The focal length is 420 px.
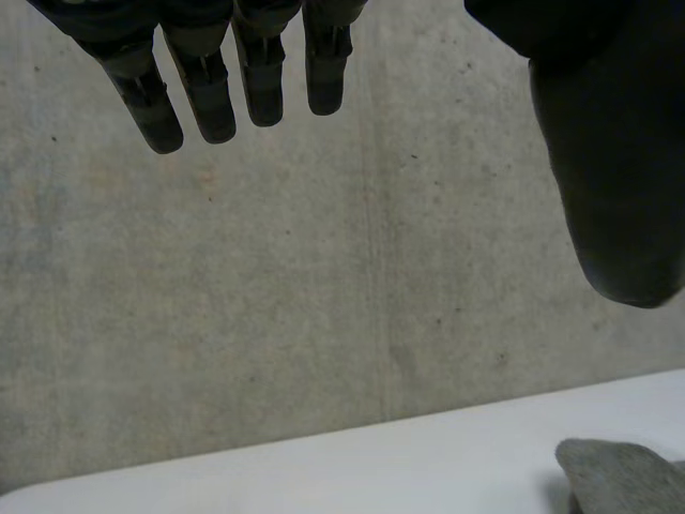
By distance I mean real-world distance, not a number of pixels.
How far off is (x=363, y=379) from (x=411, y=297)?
15.3cm

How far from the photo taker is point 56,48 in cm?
56.5

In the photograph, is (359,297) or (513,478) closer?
(513,478)

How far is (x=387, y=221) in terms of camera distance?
67.3 centimetres

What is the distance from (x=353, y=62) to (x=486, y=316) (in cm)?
46.9

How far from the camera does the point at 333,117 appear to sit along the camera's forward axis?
0.650 meters

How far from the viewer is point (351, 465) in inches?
22.30

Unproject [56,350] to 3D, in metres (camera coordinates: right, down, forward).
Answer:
(-0.396, 0.124, 0.574)

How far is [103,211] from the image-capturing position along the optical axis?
22.92 inches

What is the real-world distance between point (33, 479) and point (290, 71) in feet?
2.241

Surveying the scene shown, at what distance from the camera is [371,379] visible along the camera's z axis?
2.211ft

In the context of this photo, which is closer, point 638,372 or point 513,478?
point 513,478

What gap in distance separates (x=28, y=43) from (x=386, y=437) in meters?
0.744

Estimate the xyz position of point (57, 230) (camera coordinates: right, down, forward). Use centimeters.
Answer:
(-39.2, -4.1, 57.0)

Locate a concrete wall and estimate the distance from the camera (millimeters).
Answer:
(322, 301), 653 millimeters

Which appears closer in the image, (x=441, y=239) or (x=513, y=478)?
(x=513, y=478)

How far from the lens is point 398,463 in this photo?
56.6 cm

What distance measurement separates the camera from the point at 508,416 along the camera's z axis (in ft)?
2.203
